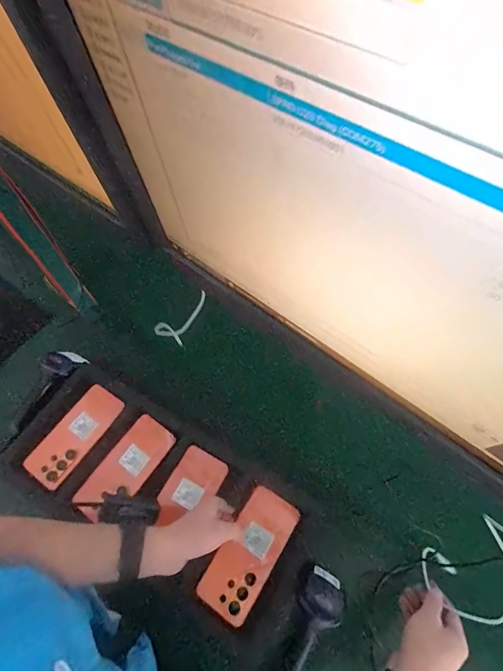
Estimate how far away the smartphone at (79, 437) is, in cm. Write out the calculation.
Opposite edges: (112, 393), (35, 479)
Physical span across the view ≈ 19.3 cm
Span in the image = sqrt((112 - 35)^2 + (479 - 393)^2) = 115 px
Focal length ≈ 360 px
Distance from the camera = focal length * physical span / span in the image = 360 * 19.3 / 115 = 60.4 cm
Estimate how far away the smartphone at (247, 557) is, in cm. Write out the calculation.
Opposite edges: (282, 497), (216, 613)
Physical span across the view ≈ 19.1 cm
Span in the image = sqrt((282 - 216)^2 + (613 - 497)^2) = 133 px
Distance from the camera = focal length * physical span / span in the image = 360 * 19.1 / 133 = 51.7 cm
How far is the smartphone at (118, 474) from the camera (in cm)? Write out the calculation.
Opposite edges: (164, 426), (86, 517)
Physical span across the view ≈ 19.1 cm
Span in the image = sqrt((164 - 86)^2 + (517 - 426)^2) = 120 px
Distance from the camera = focal length * physical span / span in the image = 360 * 19.1 / 120 = 57.3 cm
